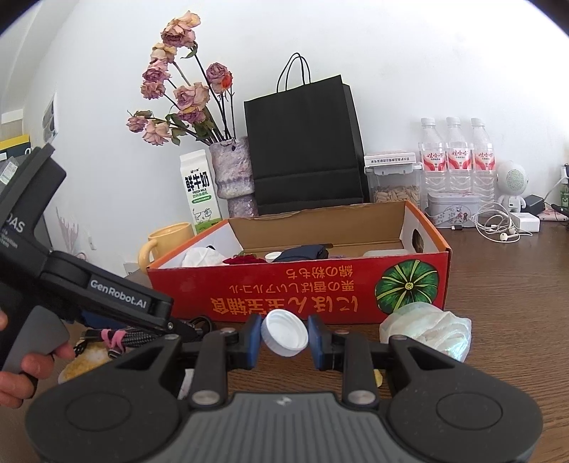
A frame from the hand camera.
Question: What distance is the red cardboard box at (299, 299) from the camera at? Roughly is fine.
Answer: 249 mm

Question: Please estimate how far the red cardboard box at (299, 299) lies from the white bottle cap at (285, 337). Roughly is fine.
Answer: 128 mm

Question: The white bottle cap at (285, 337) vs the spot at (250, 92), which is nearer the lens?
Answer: The white bottle cap at (285, 337)

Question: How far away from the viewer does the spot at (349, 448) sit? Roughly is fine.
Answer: 40 mm

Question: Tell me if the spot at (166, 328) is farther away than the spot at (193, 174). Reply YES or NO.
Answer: NO

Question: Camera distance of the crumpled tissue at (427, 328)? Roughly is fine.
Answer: 141 mm

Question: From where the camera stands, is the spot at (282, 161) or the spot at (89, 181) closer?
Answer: The spot at (282, 161)

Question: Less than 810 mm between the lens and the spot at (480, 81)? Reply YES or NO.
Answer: YES

